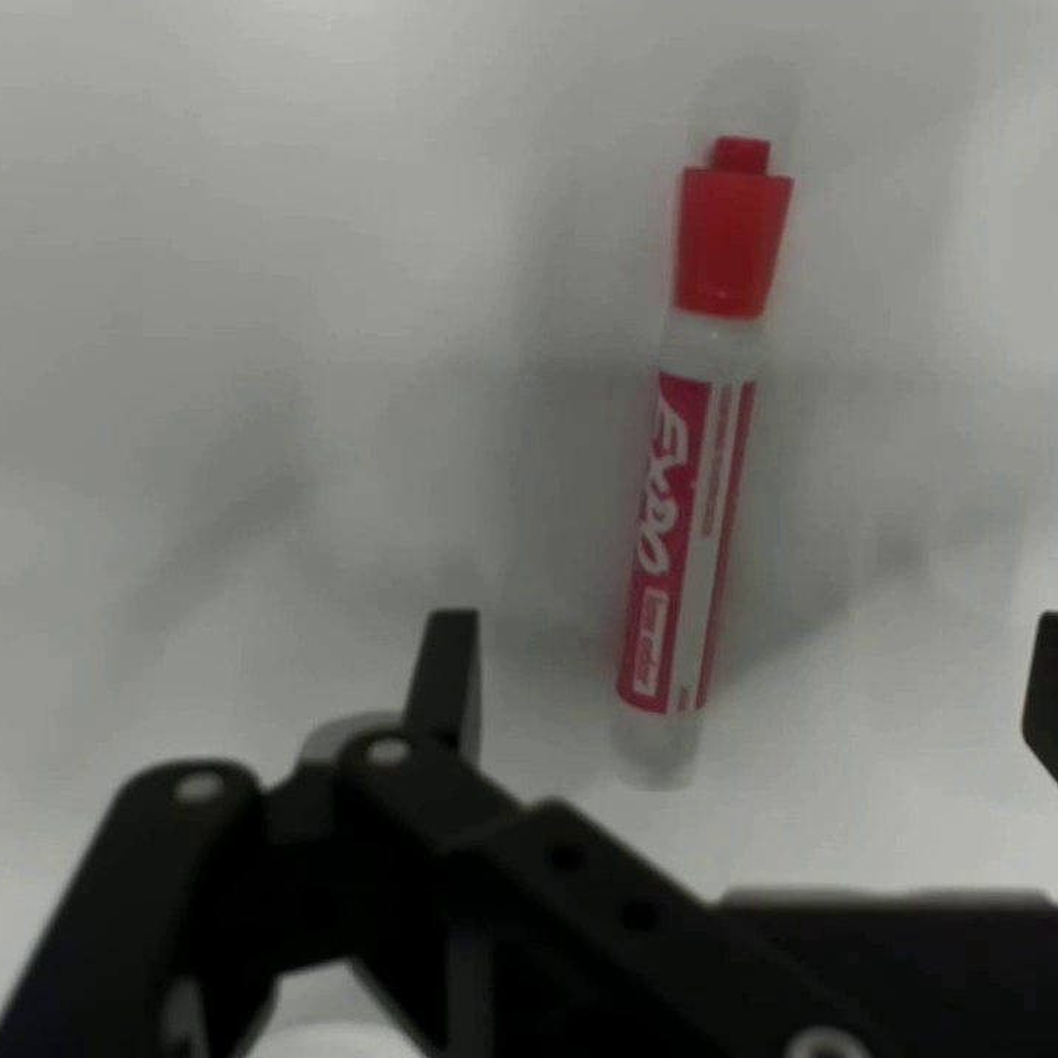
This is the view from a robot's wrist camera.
* **max dimension of the red marker:** 11.5 centimeters.
* **breadth of the red marker:** 1.6 centimeters.
* **the red marker camera distance:** 17.6 centimeters.
